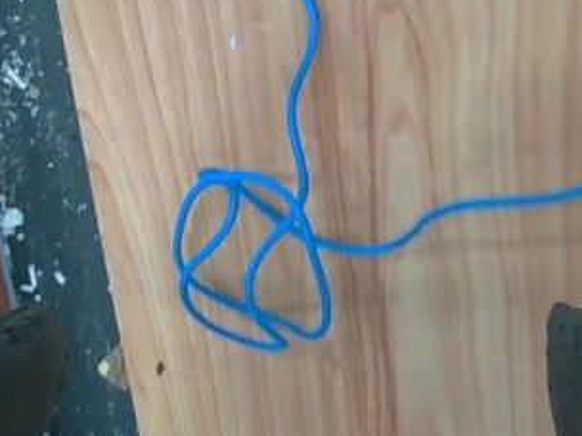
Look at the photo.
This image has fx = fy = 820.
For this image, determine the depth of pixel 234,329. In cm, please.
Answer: Pixel 234,329 sits about 20.3 cm away.
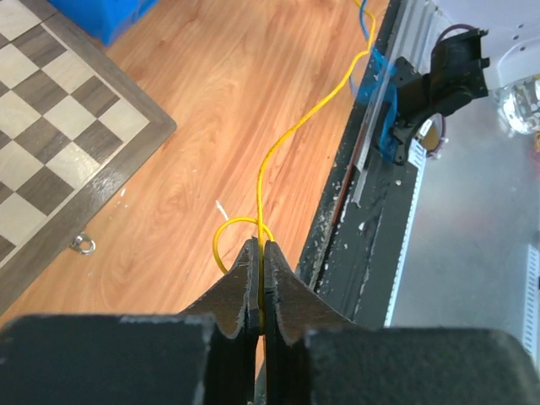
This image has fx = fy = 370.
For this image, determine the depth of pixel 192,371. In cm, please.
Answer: Pixel 192,371 sits about 3.1 cm away.
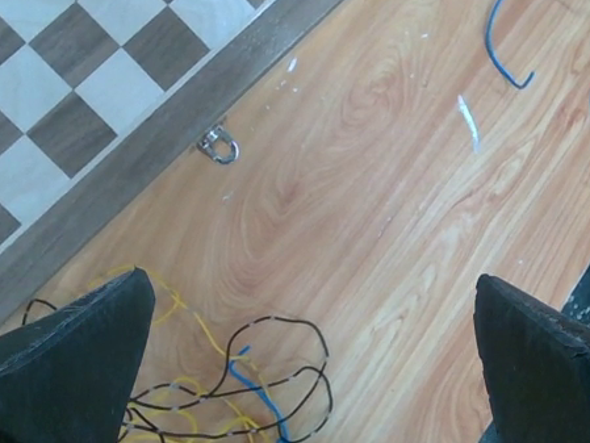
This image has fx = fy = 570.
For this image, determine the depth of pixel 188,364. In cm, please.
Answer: Pixel 188,364 sits about 30.5 cm away.
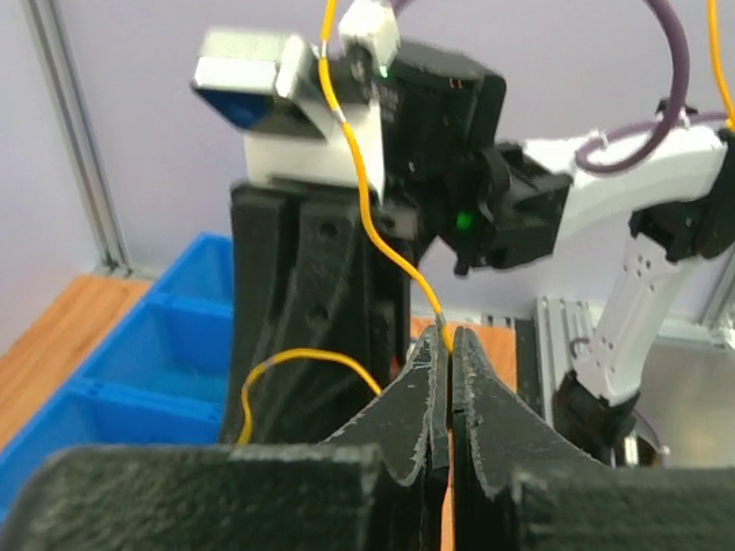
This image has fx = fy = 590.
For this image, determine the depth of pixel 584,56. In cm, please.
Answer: Pixel 584,56 sits about 73.5 cm away.
